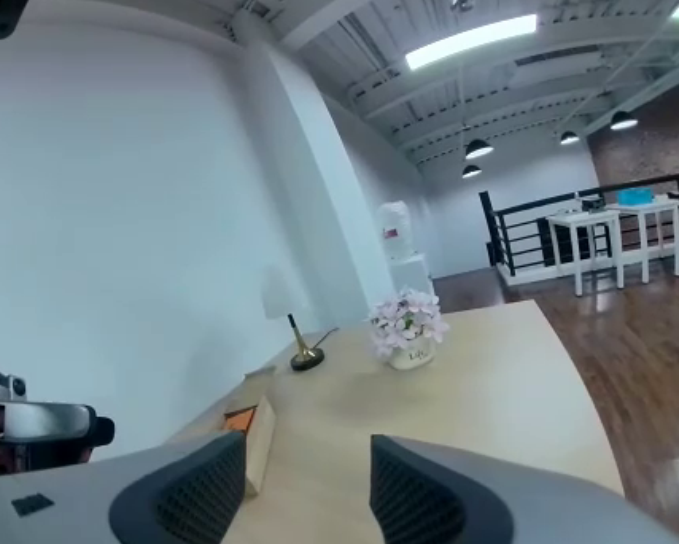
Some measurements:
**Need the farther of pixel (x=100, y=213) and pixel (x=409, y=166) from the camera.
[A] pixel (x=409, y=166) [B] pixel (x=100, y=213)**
[A]

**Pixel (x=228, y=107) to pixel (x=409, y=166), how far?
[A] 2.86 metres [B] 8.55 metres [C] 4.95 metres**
[C]

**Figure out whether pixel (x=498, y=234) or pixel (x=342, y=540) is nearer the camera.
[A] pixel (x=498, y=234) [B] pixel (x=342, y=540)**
[B]

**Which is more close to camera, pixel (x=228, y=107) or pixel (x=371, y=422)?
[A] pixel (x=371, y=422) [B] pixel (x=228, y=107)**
[A]

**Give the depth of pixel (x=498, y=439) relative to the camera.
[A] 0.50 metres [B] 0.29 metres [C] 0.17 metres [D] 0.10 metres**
[B]

